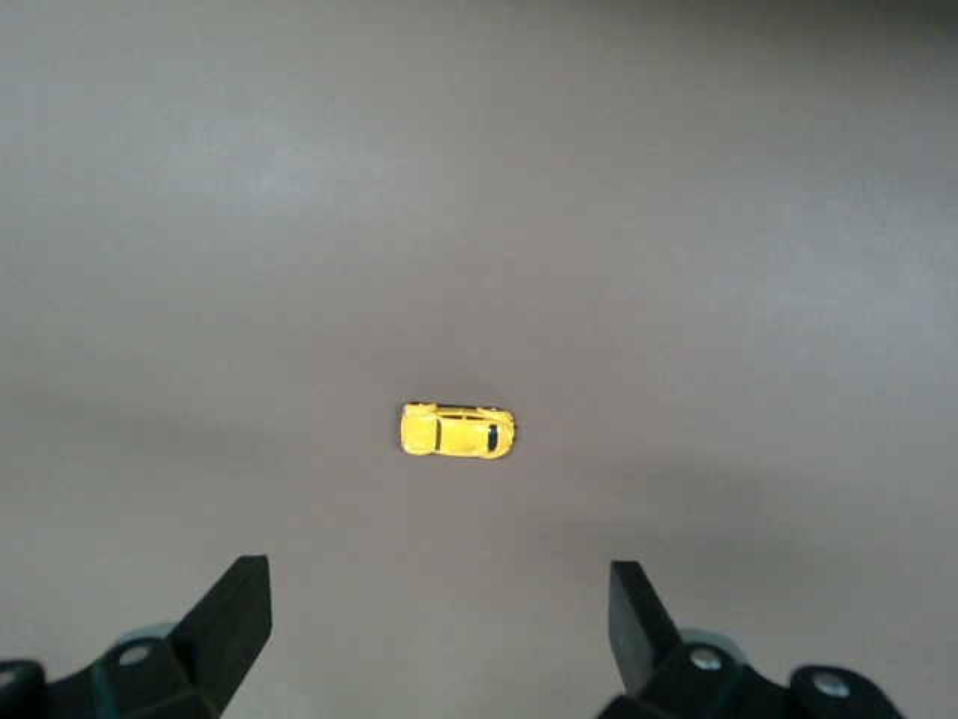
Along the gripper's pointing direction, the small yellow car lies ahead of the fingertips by 14 inches.
